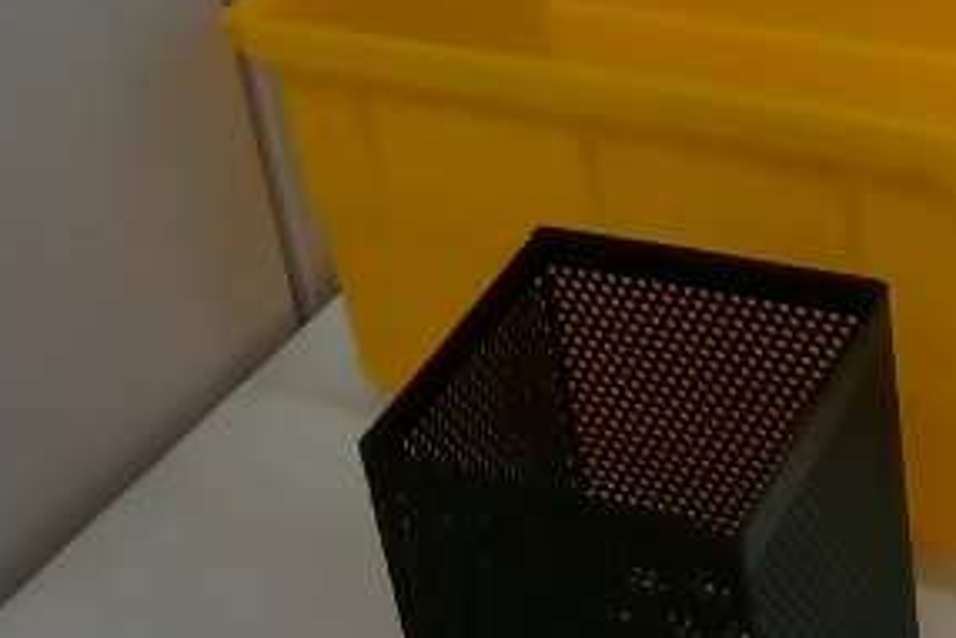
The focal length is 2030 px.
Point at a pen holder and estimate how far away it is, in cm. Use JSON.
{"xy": [666, 592], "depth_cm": 32.6}
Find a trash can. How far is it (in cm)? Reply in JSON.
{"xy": [780, 155], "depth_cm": 41.3}
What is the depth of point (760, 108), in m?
0.405
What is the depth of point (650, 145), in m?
0.432
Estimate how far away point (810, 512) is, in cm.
33.8
